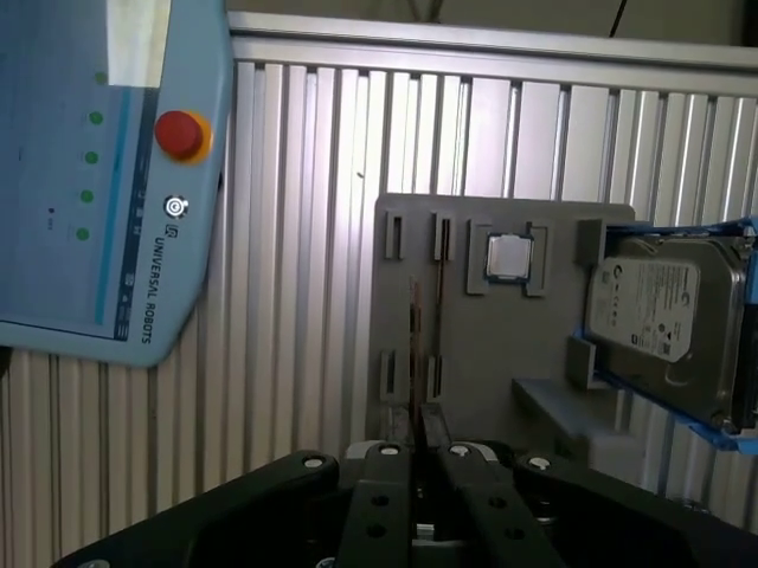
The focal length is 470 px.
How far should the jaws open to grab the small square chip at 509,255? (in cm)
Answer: 3cm
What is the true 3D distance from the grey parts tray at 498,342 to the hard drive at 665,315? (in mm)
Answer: 127mm
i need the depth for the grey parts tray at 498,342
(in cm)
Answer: 38cm
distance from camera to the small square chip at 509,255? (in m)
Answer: 0.36m
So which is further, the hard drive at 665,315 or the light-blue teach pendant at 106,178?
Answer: the light-blue teach pendant
